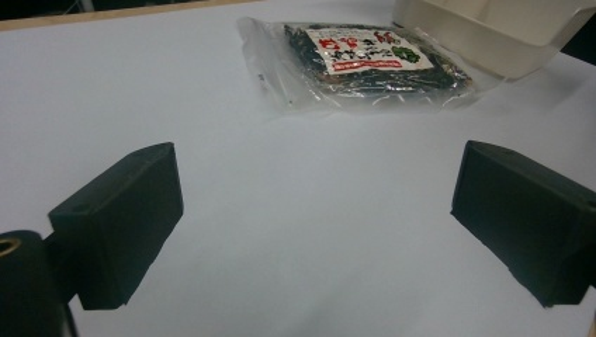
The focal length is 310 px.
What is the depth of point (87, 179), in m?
0.198
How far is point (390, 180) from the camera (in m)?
0.241
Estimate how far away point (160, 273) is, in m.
0.162
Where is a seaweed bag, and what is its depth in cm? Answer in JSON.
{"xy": [349, 66], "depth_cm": 31.7}
